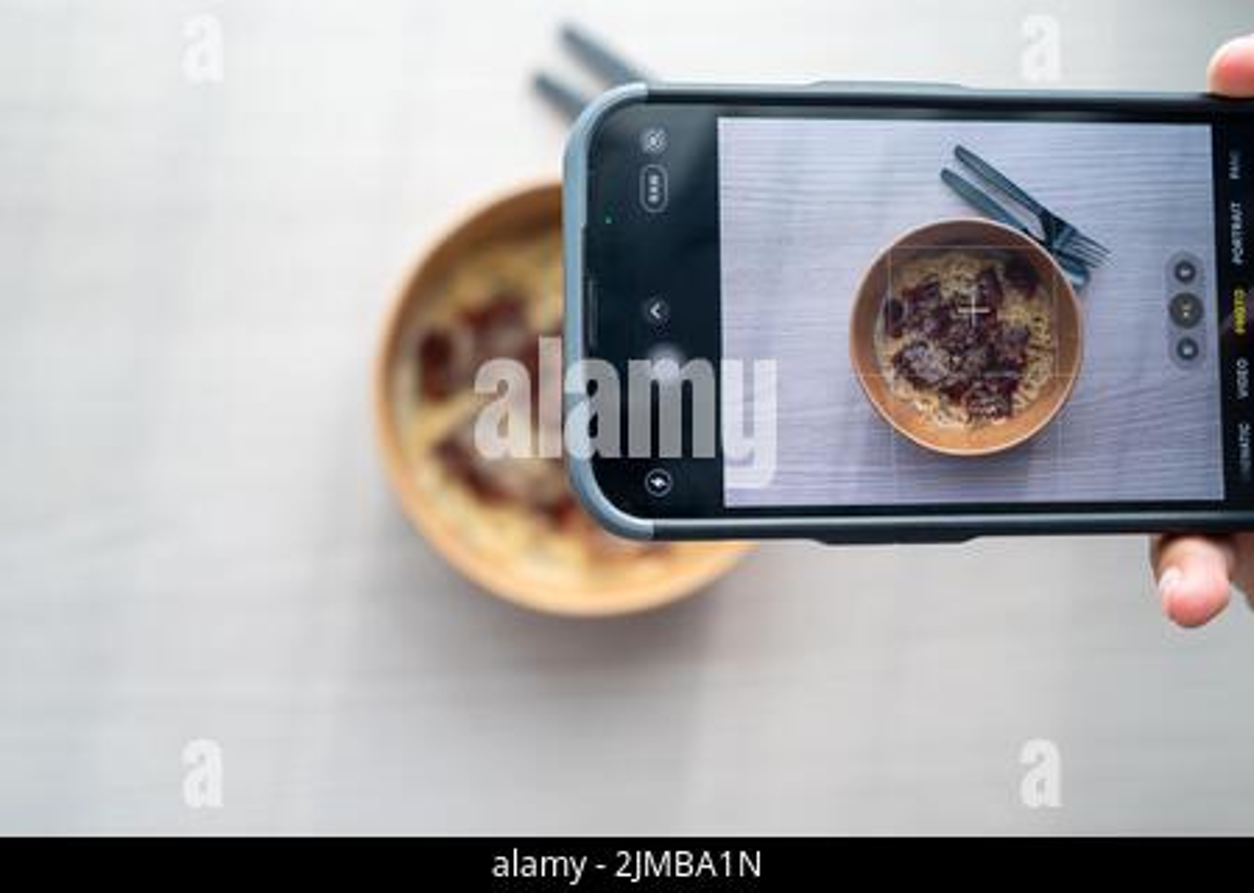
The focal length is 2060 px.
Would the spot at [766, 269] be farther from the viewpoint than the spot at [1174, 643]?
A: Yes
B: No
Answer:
B: No
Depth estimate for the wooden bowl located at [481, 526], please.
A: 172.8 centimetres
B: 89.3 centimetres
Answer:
B: 89.3 centimetres
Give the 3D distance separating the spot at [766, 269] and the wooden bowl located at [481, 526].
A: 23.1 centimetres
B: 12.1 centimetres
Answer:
A: 23.1 centimetres
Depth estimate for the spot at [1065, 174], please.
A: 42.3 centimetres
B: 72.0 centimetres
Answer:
B: 72.0 centimetres
